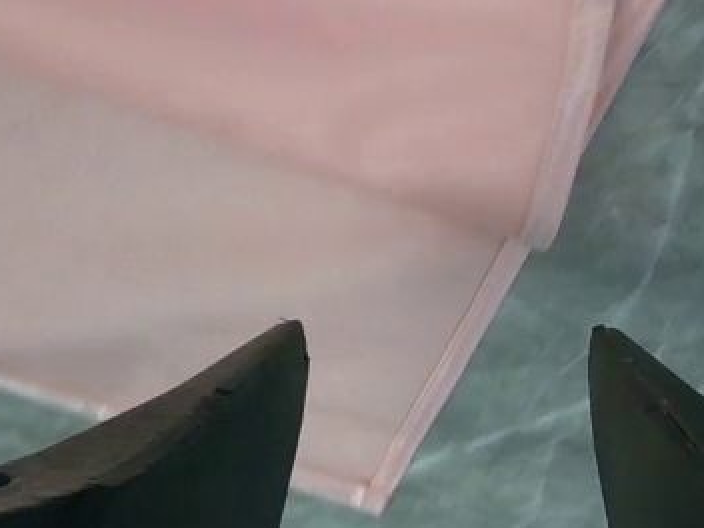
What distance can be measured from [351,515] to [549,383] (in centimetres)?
8.0

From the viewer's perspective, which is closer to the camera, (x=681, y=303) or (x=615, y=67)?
(x=615, y=67)

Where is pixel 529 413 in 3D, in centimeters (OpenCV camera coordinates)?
(5.3, 4.5, 23.3)

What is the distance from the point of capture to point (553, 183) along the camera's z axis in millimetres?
197

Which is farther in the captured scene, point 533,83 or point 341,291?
point 341,291

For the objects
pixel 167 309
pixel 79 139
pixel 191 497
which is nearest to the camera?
pixel 191 497

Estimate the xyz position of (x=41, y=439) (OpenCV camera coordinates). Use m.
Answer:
(-0.092, 0.052, 0.251)

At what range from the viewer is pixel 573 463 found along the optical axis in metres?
0.240

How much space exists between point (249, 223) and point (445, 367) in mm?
69

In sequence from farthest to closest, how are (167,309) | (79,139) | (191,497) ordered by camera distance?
(167,309), (79,139), (191,497)

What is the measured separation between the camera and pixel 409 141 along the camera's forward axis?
0.643 ft

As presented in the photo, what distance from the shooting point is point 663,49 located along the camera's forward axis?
17.9cm

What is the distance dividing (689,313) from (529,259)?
5.0 centimetres

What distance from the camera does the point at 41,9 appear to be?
0.622 feet

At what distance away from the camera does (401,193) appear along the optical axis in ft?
0.664

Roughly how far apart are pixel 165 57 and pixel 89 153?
33 mm

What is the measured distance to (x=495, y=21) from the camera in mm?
180

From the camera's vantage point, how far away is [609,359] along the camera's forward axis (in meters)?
0.123

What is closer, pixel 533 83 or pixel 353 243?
pixel 533 83

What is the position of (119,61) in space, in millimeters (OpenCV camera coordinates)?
(-54, -48, 193)

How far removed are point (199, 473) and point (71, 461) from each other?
0.59 inches

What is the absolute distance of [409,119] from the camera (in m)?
0.193
